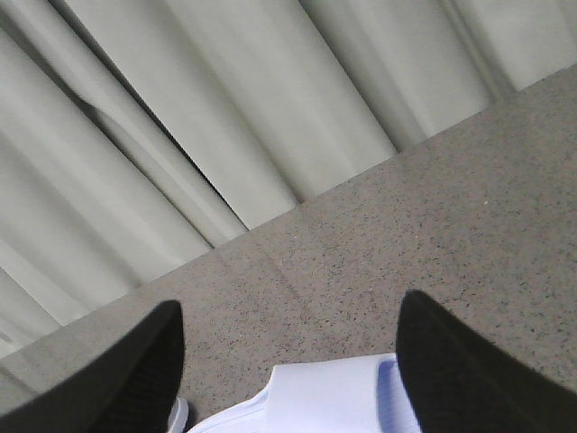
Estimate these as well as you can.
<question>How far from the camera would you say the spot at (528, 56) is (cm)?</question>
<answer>~56.2 centimetres</answer>
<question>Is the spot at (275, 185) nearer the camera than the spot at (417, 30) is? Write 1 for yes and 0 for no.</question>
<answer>0</answer>
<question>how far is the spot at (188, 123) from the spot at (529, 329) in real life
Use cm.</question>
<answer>~49.7 centimetres</answer>
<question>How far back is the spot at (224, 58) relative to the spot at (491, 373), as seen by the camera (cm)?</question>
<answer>~55.5 centimetres</answer>
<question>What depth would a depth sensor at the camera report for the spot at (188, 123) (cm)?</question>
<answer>~63.4 centimetres</answer>
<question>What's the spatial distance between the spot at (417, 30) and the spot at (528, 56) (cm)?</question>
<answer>~14.5 centimetres</answer>
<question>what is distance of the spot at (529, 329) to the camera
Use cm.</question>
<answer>~30.4 centimetres</answer>
